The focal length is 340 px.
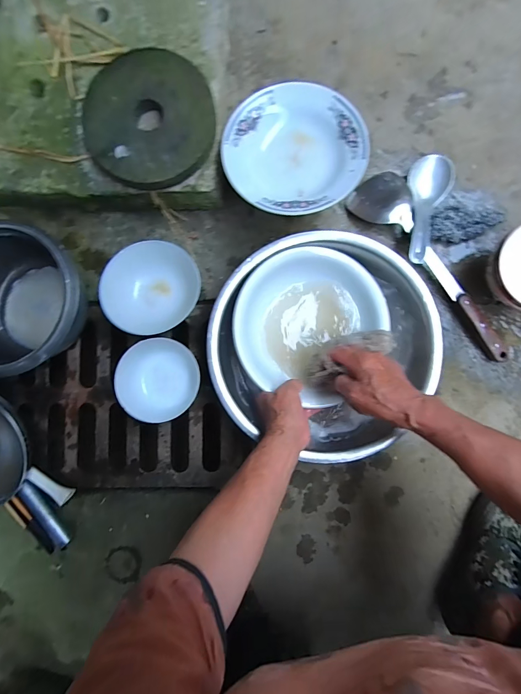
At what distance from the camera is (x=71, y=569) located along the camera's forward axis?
56.0 cm

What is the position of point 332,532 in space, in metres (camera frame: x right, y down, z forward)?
(0.115, 0.298, 0.545)

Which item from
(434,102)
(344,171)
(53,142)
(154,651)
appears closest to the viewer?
(154,651)

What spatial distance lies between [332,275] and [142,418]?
361 mm

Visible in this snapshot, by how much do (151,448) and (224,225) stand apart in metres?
0.393

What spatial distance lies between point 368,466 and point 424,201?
43.9 centimetres

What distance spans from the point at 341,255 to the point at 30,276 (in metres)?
0.523

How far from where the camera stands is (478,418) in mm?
544

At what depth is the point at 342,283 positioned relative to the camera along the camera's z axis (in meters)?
0.528

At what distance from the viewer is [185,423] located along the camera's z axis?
560 millimetres

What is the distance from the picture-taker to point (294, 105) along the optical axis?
489mm

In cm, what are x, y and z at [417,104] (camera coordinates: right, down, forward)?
(26.7, -41.3, 57.9)

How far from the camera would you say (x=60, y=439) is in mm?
570

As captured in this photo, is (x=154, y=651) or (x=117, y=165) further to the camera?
(x=117, y=165)

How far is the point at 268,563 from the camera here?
53.8 cm

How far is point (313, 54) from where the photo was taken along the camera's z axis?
0.586 metres

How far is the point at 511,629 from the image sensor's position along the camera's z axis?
42.4cm

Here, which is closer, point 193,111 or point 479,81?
point 193,111

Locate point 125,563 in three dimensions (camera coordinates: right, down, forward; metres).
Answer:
(-0.220, 0.352, 0.553)

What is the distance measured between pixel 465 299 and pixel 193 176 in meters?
0.457

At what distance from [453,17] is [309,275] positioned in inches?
20.54

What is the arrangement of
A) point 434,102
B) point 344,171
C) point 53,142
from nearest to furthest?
point 344,171 → point 53,142 → point 434,102

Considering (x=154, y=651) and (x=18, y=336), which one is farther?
(x=18, y=336)
